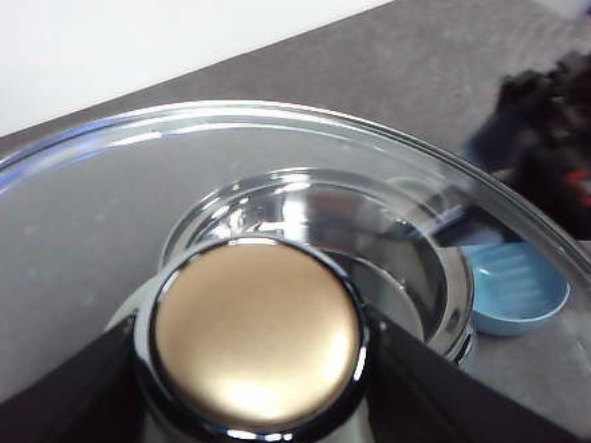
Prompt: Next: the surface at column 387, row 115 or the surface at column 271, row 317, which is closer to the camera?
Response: The surface at column 271, row 317

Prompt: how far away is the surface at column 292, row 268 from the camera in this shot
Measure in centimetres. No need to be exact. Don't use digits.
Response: Eleven centimetres

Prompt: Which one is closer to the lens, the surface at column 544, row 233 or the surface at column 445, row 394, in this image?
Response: The surface at column 445, row 394

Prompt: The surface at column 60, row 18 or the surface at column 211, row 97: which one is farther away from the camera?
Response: The surface at column 211, row 97

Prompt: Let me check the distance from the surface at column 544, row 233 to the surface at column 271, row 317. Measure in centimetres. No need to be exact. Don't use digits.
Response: Thirteen centimetres

